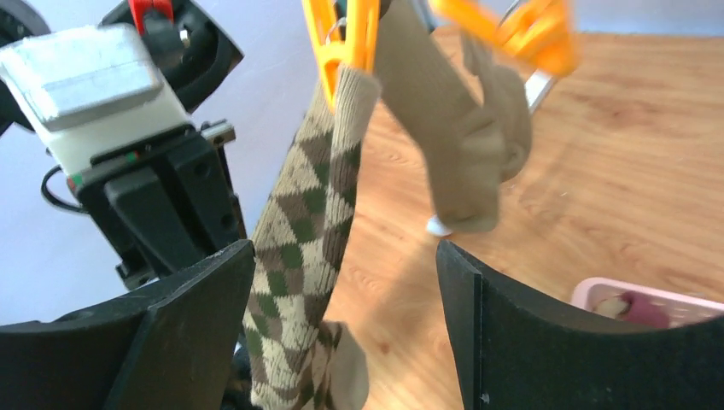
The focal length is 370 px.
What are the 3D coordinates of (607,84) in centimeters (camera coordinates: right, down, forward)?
(35.7, -16.9, 52.2)

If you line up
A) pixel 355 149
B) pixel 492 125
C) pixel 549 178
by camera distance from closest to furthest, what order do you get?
1. pixel 355 149
2. pixel 492 125
3. pixel 549 178

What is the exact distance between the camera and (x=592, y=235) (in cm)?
42.4

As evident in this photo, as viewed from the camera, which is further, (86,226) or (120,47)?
(86,226)

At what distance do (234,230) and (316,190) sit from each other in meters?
0.066

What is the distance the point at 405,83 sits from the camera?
0.305 m

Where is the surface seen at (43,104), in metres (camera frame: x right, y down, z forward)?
(-0.115, -0.036, 0.133)

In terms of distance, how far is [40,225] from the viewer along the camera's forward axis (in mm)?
526

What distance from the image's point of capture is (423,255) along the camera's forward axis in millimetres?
516

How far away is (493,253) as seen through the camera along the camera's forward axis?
0.469 meters

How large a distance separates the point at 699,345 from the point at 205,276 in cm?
10.3

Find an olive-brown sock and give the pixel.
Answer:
(444, 144)

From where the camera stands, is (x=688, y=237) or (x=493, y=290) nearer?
(x=493, y=290)

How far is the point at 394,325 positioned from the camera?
48.1 centimetres

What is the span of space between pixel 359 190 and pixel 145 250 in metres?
0.476

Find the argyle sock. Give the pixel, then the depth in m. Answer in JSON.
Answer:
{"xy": [299, 248], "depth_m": 0.166}

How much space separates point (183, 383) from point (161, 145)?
0.120 m

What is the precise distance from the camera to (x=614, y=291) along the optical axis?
31.7 centimetres

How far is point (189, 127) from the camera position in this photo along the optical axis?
181 mm
